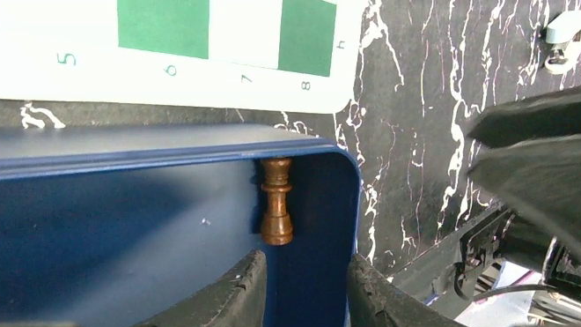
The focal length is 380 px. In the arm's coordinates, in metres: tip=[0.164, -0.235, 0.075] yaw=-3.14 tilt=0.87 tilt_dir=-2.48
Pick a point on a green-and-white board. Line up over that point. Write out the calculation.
Green-and-white board: at (259, 55)
Going straight down, the gripper lands at: (222, 217)
Gap right in the image: about 0.026 m
Gap up in the image: about 0.075 m
Image right, in the arm's axes = (cos(yaw), sin(yaw)) = (cos(-3.14), sin(-3.14)) = (-1.000, -0.002)
Image up, in the arm's axes = (-sin(yaw), cos(yaw)) = (0.002, -1.000)
Move = gap right * image right + gap up * image up = 0.026 * (-1.000, -0.002) + 0.075 * (0.002, -1.000) = (-0.026, -0.075) m
Goal = tip + move = (0.164, -0.235) + (-0.026, -0.075) = (0.138, -0.310) m
Length of the move = sqrt((-0.026)^2 + (-0.075)^2) = 0.079 m
Lined up to begin with (within 0.02 m)? 0.079 >= 0.02, so no
